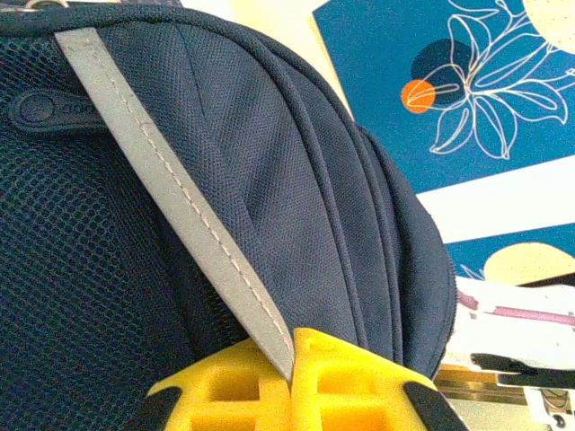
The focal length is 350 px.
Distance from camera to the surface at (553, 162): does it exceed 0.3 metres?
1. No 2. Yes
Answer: 2. Yes
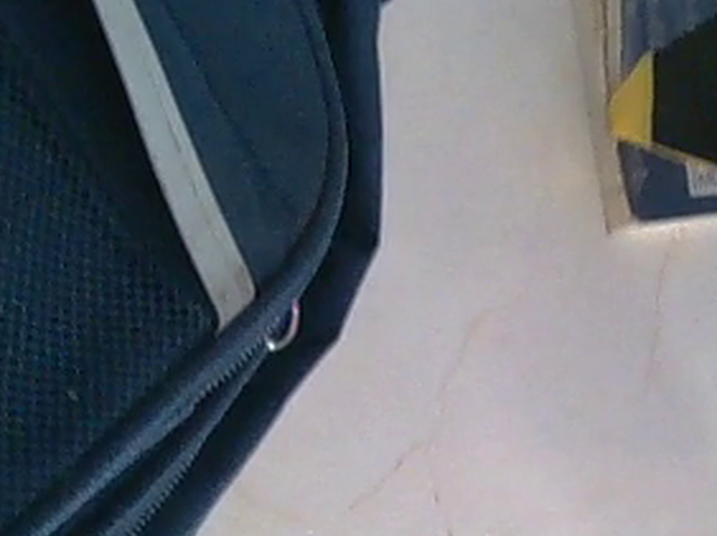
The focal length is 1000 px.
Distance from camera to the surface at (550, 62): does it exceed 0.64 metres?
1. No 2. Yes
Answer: 1. No
